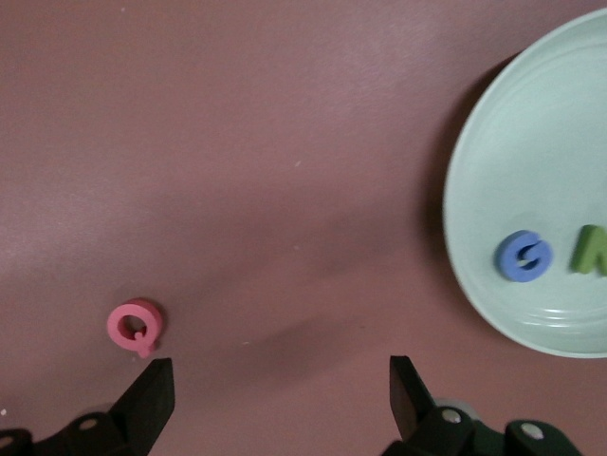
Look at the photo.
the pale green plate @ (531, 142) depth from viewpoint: 22.0 centimetres
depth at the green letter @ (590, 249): 22.8 centimetres
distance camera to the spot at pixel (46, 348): 24.6 centimetres
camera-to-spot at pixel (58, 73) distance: 21.1 centimetres
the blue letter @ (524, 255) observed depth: 22.9 centimetres
